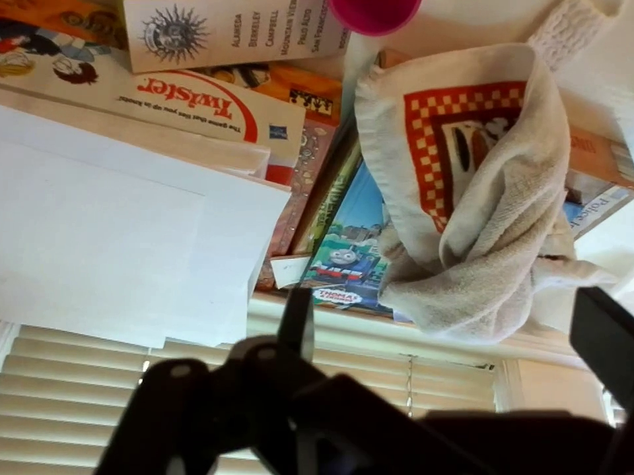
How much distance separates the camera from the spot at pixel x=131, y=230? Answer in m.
0.365m
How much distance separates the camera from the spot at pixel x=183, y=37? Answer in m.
0.293m
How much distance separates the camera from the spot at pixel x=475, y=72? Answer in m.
0.334m
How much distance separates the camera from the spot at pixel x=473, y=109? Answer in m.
0.336m
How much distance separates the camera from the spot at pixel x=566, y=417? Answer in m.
0.092m
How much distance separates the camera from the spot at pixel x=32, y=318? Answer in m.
0.491m
